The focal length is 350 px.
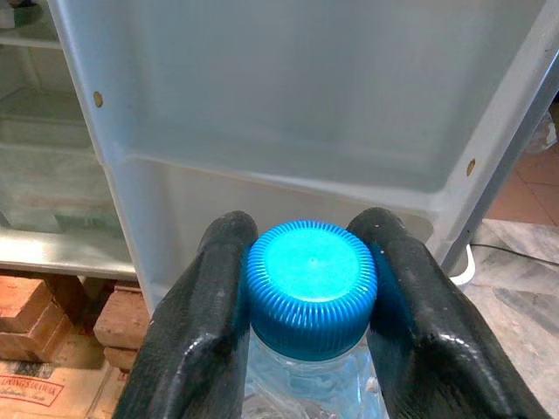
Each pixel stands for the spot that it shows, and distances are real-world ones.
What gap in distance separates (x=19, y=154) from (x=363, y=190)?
0.636 meters

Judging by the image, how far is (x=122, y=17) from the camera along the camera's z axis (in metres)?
0.318

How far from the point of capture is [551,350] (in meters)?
0.892

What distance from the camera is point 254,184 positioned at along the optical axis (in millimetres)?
375

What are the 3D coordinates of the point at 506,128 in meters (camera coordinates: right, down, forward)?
(0.166, -0.055, 0.252)

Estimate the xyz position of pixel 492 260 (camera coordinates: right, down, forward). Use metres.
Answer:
(0.696, 0.181, 1.126)

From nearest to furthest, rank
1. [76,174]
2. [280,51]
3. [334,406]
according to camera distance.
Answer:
[334,406] → [280,51] → [76,174]

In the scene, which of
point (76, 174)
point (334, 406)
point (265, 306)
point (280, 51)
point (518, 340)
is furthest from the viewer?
point (518, 340)

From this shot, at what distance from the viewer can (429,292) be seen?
0.208 ft

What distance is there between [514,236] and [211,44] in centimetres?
129.2

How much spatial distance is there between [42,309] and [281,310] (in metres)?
0.866

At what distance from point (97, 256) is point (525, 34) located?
764 millimetres

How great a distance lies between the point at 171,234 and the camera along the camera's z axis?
49.0 centimetres

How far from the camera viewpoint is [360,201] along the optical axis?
327mm

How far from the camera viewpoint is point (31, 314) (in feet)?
2.340

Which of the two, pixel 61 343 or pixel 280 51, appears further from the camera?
pixel 61 343

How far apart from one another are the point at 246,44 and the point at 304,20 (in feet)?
0.187

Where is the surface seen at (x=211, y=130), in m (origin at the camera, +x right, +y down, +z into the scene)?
(-0.070, -0.079, 0.372)

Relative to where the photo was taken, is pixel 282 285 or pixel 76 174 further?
pixel 76 174

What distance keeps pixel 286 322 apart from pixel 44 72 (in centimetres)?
98.2

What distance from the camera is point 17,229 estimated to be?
76.6 cm

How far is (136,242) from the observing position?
1.448 feet

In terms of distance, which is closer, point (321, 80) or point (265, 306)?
point (265, 306)
